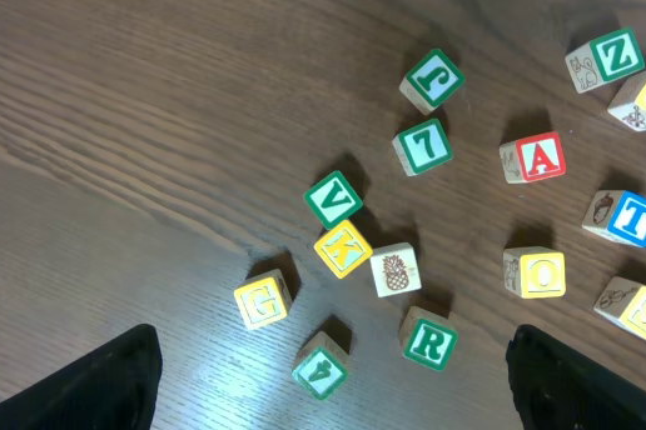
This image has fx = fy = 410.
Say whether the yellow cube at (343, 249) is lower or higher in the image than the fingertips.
Higher
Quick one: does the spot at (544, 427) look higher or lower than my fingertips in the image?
Lower
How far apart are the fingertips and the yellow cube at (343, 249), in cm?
Approximately 18.1 cm
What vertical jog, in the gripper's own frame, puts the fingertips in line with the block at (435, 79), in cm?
2.9 cm up
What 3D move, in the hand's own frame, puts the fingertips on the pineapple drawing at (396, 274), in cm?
4.5 cm right, 9.1 cm down and 15.6 cm forward
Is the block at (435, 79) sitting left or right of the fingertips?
Right
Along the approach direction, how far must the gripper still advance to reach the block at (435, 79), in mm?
Approximately 211 mm
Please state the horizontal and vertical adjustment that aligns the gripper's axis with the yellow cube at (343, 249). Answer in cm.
0.9 cm right and 7.6 cm down
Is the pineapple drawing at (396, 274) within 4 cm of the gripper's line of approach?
No
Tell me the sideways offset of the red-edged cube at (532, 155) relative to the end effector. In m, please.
0.136 m right
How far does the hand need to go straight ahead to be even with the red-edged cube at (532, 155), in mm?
Approximately 188 mm
